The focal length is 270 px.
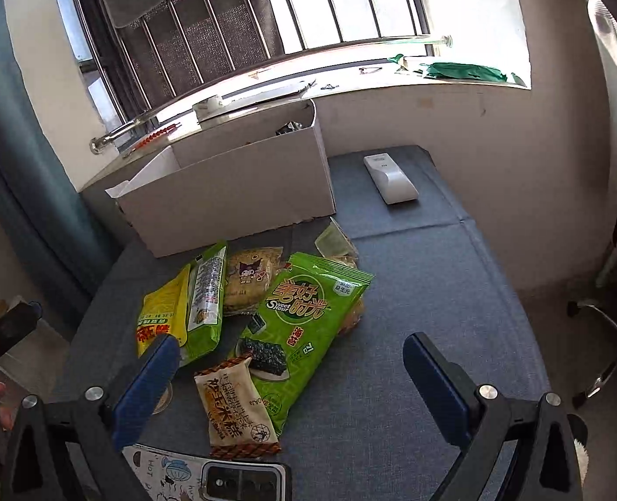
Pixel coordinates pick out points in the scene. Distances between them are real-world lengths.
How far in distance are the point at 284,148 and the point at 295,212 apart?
8.8 cm

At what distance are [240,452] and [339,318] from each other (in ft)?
0.42

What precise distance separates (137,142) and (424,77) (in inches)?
40.47

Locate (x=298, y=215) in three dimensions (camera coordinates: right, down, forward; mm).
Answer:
(-13, -45, 348)

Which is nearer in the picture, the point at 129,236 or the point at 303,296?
the point at 303,296

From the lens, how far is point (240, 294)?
25.5 cm

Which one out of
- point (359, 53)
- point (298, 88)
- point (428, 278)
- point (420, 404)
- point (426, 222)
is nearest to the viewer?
point (420, 404)

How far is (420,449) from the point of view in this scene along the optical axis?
13.2cm

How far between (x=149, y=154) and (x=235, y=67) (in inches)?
19.47

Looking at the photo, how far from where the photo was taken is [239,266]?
0.29m

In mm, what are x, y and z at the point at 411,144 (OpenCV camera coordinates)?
(207, -210, 477)

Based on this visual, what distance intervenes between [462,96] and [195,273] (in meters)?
0.55

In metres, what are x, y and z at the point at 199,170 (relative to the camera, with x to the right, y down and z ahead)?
(-0.129, -0.096, 0.293)

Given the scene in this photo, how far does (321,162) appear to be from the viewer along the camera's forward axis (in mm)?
303

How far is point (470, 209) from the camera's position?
1.832ft

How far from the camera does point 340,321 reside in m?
0.19

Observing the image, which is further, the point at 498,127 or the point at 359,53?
the point at 359,53

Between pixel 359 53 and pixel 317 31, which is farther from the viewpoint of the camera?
pixel 359 53

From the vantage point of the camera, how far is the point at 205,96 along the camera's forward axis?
875 millimetres

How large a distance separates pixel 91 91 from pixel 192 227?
89.4 centimetres

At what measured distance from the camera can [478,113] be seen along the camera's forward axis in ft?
1.35

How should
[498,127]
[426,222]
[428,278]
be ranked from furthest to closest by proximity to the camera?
[498,127]
[426,222]
[428,278]

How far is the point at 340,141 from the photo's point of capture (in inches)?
19.21
